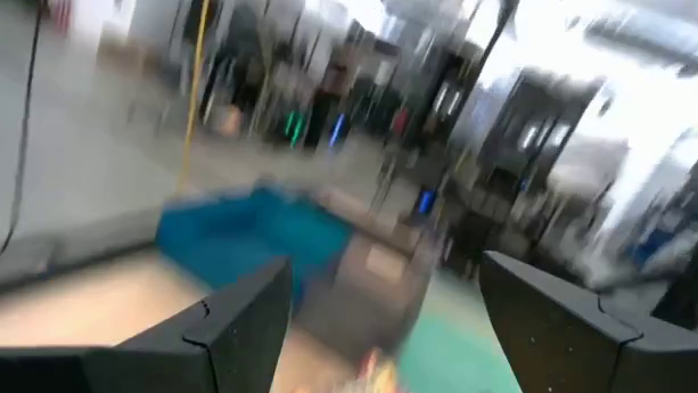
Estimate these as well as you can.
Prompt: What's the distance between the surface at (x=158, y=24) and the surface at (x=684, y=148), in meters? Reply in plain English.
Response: The Euclidean distance from the surface at (x=158, y=24) to the surface at (x=684, y=148) measures 5.91 metres.

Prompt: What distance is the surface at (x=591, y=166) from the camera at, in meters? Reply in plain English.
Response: From the look of it, the surface at (x=591, y=166) is 3.23 metres from the camera.

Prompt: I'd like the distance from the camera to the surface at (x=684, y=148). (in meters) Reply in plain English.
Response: The z-distance from the camera to the surface at (x=684, y=148) is 2.93 metres.

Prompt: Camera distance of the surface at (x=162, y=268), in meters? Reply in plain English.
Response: Relative to the camera, the surface at (x=162, y=268) sits at a depth of 0.44 metres.

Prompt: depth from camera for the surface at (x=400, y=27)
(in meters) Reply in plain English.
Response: The surface at (x=400, y=27) sits 3.92 metres from the camera.

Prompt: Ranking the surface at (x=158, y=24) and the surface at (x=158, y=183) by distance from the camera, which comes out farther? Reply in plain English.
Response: Of the two, the surface at (x=158, y=24) and the surface at (x=158, y=183), the farther is the surface at (x=158, y=24).

